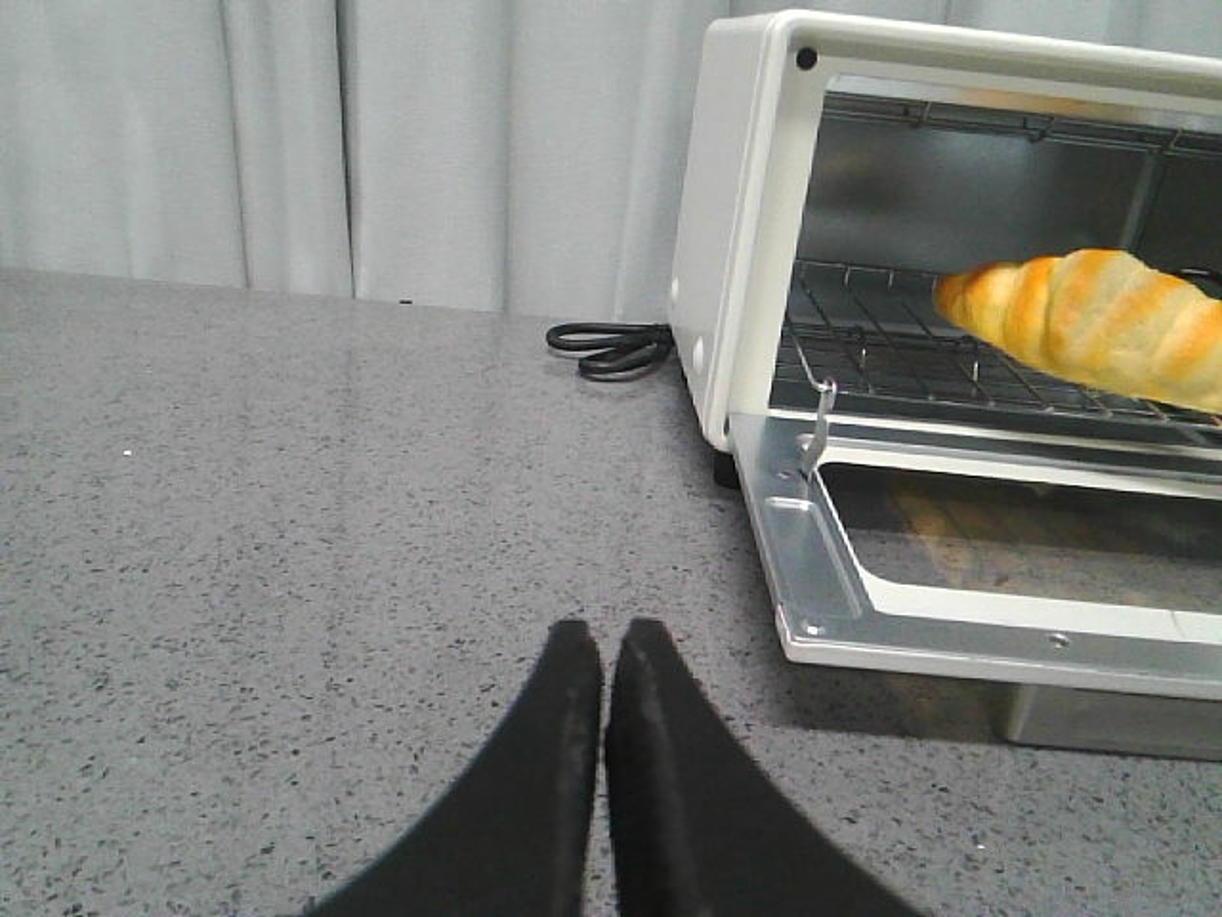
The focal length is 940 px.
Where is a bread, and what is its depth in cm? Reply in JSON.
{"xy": [1089, 316], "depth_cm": 37.8}
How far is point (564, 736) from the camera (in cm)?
8.4
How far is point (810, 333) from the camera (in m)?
0.568
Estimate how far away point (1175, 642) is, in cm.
28.8
